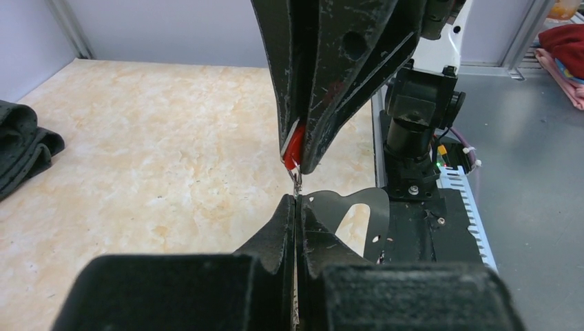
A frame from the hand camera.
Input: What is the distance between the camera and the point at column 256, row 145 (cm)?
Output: 49.3 centimetres or so.
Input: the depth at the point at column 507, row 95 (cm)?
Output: 56.9 centimetres from the camera.
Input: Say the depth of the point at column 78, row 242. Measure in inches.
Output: Its depth is about 14.6 inches.
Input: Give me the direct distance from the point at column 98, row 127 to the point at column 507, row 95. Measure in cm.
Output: Close to 76.9 centimetres.
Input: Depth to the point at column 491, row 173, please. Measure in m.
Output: Roughly 0.433 metres from the viewpoint.
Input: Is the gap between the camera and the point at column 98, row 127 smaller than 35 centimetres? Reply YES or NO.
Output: NO
